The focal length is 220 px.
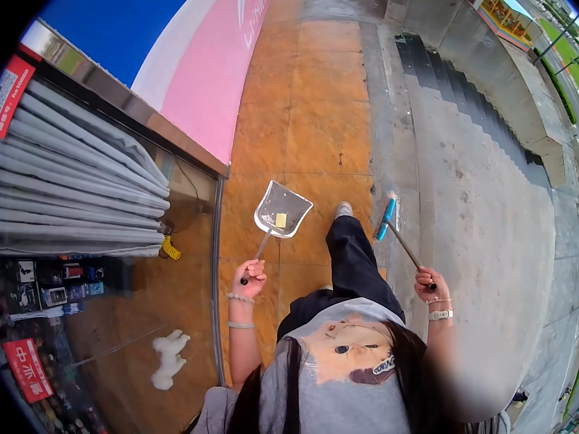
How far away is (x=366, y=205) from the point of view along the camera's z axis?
1.377m

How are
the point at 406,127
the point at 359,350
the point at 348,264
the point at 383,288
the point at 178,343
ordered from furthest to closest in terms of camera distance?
the point at 406,127 > the point at 178,343 > the point at 348,264 > the point at 383,288 > the point at 359,350

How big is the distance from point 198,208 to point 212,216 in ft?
0.579

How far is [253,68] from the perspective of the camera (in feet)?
5.286

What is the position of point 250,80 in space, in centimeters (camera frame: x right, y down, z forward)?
(-35.3, -114.1, 159.7)

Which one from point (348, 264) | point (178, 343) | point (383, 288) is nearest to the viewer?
point (383, 288)

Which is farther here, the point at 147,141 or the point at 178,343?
the point at 178,343

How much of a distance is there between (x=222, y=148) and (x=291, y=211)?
0.714 m

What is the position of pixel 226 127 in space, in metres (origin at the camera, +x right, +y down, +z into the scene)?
(-0.473, -0.663, 1.517)

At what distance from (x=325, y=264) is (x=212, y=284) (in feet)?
2.663

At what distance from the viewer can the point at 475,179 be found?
1687mm

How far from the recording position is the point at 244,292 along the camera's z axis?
1.586ft

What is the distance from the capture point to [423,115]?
4.829ft

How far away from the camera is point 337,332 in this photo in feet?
1.143

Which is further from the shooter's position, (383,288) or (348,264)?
(348,264)

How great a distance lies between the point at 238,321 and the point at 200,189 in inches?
44.93

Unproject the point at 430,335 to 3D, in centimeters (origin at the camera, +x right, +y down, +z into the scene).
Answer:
(31.5, 26.9, 37.5)

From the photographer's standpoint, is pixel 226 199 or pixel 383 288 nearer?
pixel 383 288

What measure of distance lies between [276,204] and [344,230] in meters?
0.395

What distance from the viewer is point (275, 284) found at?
1386 millimetres

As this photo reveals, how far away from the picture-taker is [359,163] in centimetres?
140.0

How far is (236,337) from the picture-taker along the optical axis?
0.435m

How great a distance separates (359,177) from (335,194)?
205mm
